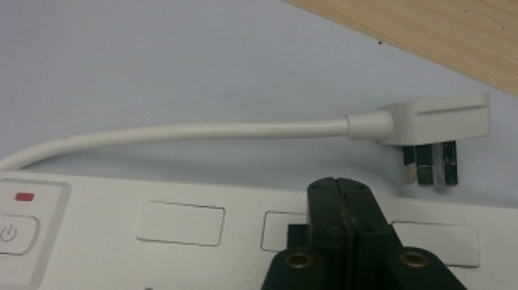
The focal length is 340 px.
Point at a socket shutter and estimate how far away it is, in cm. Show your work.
Pixel: (180, 225)
Edges: (139, 220), (222, 227)
Apparent size = sqrt((222 - 139)**2 + (227 - 220)**2) = 83 px
Real size ~ 3.0 cm
Depth = focal length * real size / apparent size = 340 * 3.0 / 83 = 12.3 cm
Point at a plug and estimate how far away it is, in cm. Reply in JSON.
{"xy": [426, 130], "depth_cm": 12.1}
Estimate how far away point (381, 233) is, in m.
0.074
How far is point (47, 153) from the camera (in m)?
0.150
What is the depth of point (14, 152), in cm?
16.0
